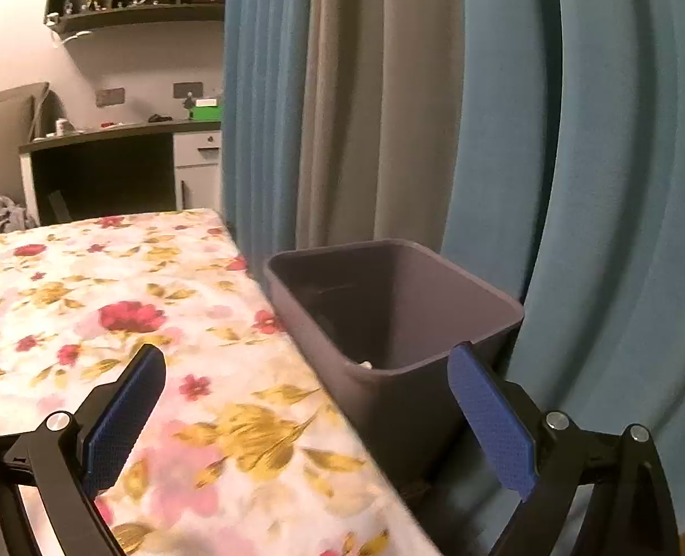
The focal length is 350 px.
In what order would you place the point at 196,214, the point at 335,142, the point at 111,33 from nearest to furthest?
the point at 335,142
the point at 196,214
the point at 111,33

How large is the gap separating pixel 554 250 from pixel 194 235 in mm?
517

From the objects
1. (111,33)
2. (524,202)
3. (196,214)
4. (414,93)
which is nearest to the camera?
(524,202)

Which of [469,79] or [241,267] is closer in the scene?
[469,79]

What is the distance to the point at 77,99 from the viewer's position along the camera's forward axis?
1.255 meters

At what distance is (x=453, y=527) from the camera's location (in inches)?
17.27

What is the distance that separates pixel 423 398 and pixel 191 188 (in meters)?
1.349

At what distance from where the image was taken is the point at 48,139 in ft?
3.109

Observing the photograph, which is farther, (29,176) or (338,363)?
(29,176)

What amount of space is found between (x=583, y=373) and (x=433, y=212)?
11.31 inches

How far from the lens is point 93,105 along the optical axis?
1.327 metres

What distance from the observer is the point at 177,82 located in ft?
4.987

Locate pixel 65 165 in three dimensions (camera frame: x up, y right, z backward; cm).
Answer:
(51.3, -128.5, -117.2)

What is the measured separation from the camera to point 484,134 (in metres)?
0.343

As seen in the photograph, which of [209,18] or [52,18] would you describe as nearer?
[52,18]

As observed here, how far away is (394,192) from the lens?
18.59 inches

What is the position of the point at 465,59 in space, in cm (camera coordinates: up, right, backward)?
(24.9, 15.0, -32.6)

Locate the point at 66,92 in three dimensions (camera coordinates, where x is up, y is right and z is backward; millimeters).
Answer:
(981, -1448, -1200)

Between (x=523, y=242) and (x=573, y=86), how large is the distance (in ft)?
0.569

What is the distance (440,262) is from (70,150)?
164.6 centimetres

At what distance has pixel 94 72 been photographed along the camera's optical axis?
124.3 centimetres

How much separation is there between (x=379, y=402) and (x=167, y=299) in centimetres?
26.4

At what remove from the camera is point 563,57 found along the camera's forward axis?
21.6 cm
